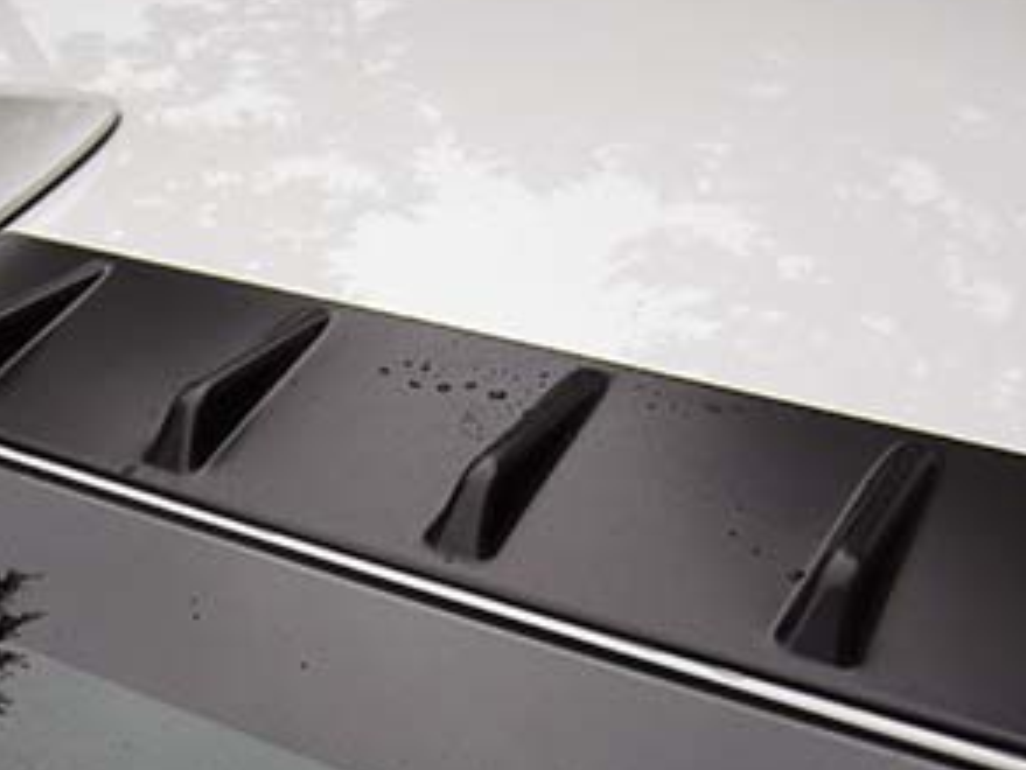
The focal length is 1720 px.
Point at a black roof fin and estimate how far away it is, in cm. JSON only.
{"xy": [859, 558], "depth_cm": 50.0}
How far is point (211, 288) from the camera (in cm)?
65.3
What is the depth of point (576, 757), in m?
0.521
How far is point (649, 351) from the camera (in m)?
0.592
